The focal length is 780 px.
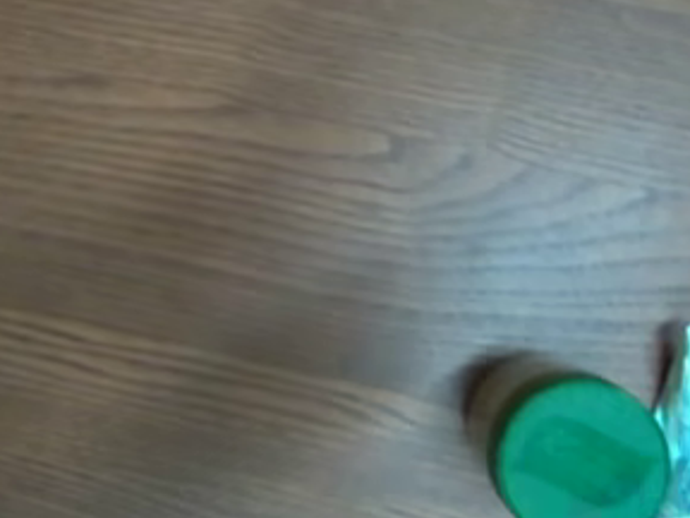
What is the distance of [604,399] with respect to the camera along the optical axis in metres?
0.300

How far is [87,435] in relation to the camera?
386 millimetres

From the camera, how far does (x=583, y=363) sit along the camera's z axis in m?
0.382

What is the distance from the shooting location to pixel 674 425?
363mm

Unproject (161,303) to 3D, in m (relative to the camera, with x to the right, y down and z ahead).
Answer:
(-0.091, 0.022, 0.387)

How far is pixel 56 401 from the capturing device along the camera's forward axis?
38.6cm

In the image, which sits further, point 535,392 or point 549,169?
point 549,169

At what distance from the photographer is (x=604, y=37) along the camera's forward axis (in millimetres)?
385

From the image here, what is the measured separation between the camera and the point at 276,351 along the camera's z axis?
0.385m

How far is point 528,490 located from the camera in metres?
0.298

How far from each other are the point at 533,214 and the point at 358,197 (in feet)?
0.283

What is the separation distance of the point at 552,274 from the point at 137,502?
0.762 feet

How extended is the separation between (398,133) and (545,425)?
0.161m

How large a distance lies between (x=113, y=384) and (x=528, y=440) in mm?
204

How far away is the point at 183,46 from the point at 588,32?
20.3cm

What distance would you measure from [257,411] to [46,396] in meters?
0.106

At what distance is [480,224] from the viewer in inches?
15.13

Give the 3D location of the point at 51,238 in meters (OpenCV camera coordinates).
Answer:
(-0.148, -0.010, 0.389)

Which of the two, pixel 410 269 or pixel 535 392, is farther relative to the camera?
pixel 410 269

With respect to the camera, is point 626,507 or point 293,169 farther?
point 293,169

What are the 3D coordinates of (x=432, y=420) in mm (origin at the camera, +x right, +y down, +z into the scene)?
(42, 79, 383)
